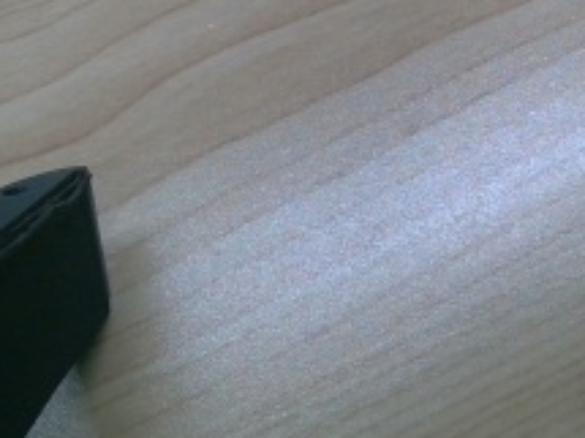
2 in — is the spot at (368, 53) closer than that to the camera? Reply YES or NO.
NO.
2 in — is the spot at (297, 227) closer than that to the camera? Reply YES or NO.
NO.
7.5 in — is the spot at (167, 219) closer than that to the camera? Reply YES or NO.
YES.
